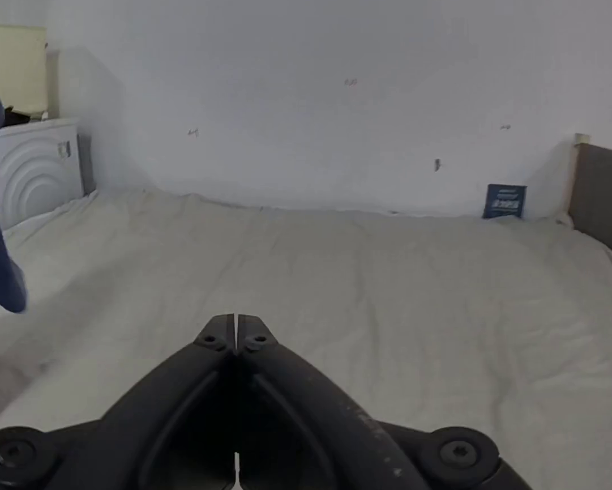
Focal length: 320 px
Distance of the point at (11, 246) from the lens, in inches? roughly 25.5 in
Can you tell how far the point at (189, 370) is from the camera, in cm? roughly 7.8 cm
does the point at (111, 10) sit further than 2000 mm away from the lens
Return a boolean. false
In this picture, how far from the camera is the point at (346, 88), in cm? roughly 105.5 cm
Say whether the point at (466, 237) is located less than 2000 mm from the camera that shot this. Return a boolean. true
